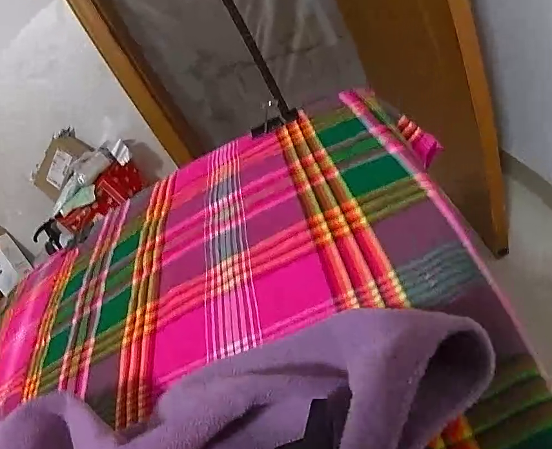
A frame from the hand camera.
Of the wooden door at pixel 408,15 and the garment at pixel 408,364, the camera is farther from the wooden door.
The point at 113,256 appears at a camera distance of 35 centimeters.
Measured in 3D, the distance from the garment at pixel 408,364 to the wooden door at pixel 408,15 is 93 centimeters.
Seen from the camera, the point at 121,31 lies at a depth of 131 centimeters.
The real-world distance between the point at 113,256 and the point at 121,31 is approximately 131 centimeters.
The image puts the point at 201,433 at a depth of 13 centimeters.
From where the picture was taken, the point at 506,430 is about 10 centimeters away.
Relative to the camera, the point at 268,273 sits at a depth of 22 centimeters.
